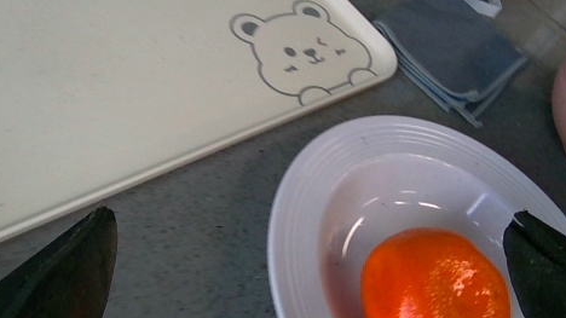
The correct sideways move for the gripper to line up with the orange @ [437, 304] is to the right.
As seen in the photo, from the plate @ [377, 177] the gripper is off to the left.
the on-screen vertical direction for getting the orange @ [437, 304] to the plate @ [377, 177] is up
